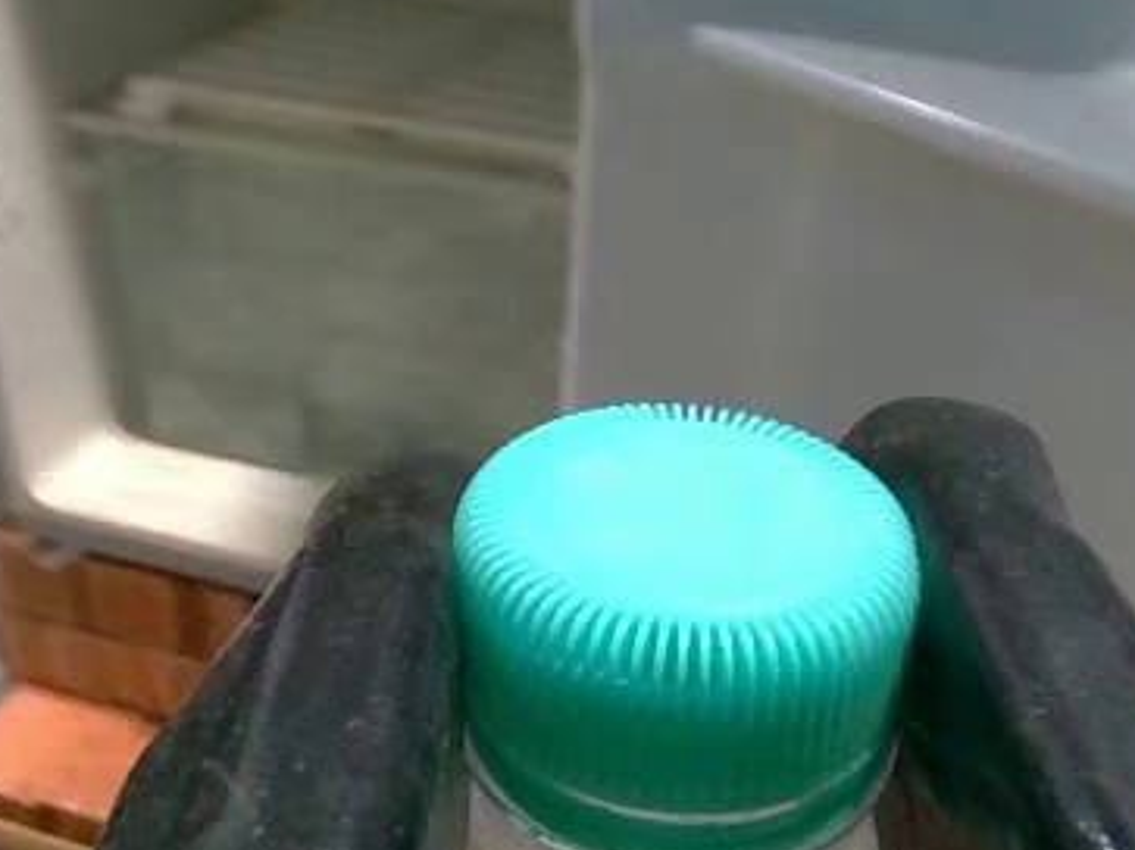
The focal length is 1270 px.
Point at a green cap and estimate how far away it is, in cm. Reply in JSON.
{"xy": [686, 576], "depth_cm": 7.2}
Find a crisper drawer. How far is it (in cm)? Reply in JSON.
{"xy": [317, 304], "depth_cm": 78.3}
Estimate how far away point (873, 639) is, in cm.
7.1
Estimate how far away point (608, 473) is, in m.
0.083
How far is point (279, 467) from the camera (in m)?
0.846
